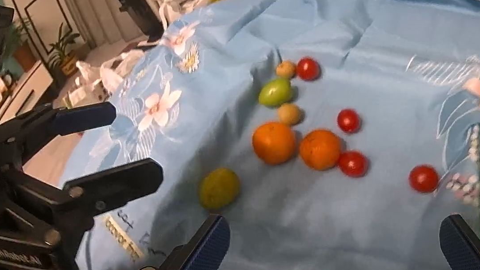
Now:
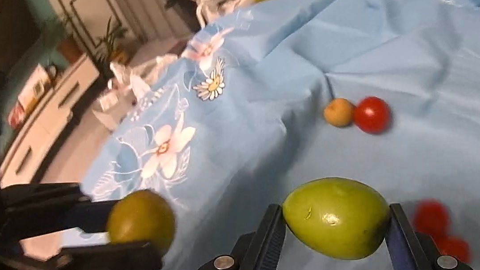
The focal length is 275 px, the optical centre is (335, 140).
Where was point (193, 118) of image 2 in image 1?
[178, 84]
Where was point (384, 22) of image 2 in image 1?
[316, 12]
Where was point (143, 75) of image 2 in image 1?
[113, 68]
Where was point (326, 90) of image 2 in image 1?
[276, 56]
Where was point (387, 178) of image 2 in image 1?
[319, 103]
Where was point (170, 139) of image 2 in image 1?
[159, 101]
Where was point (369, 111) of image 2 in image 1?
[305, 66]
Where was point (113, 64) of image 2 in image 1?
[78, 64]
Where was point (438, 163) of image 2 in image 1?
[352, 93]
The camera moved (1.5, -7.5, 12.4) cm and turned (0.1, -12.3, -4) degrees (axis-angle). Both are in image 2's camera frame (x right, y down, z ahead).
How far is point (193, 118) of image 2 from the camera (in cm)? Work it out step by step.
Match in image 1: (178, 84)
Lens distortion: too large to triangulate
Estimated depth: about 30.0 cm
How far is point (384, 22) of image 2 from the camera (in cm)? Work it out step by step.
Match in image 1: (316, 12)
Lens distortion: too large to triangulate
Estimated depth: about 34.0 cm
